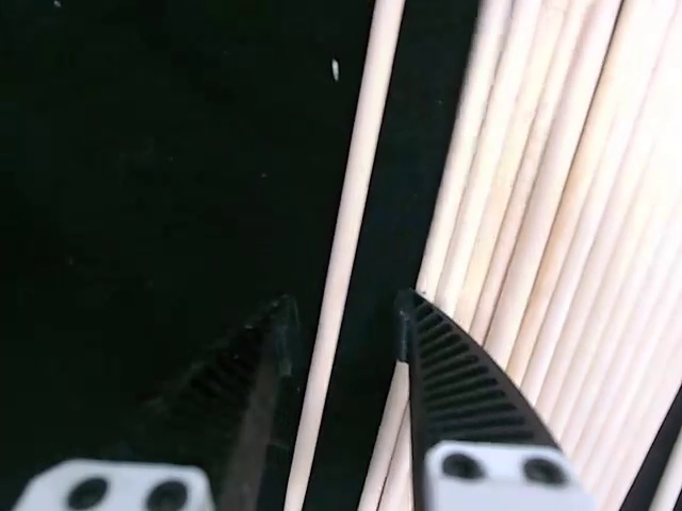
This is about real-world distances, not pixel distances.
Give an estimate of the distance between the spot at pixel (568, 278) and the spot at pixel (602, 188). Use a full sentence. The 3D distance between the spot at pixel (568, 278) and the spot at pixel (602, 188) comes to 2.5 cm.
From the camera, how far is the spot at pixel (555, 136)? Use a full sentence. The distance between the lens and the spot at pixel (555, 136) is 11.8 cm.
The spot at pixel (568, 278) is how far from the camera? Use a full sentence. From the viewpoint of this photo, the spot at pixel (568, 278) is 13.1 cm away.
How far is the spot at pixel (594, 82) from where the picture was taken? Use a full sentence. The distance from the camera to the spot at pixel (594, 82) comes out to 11.4 cm.
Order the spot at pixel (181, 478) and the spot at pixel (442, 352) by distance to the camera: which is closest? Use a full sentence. The spot at pixel (181, 478) and the spot at pixel (442, 352) differ in depth, and the closer of them is the spot at pixel (181, 478).
